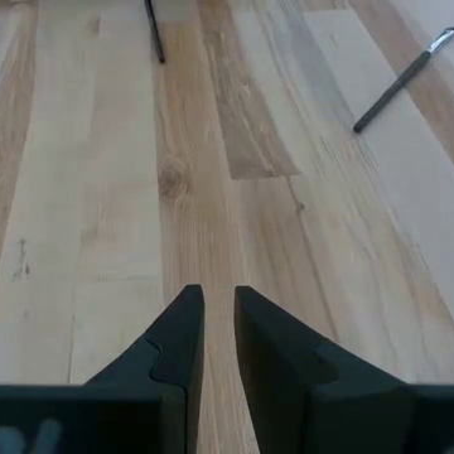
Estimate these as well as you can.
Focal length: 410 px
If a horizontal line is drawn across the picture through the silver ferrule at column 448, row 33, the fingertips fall below it.
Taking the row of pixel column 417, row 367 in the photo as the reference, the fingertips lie above it.
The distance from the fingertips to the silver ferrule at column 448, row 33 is 33.1 centimeters.
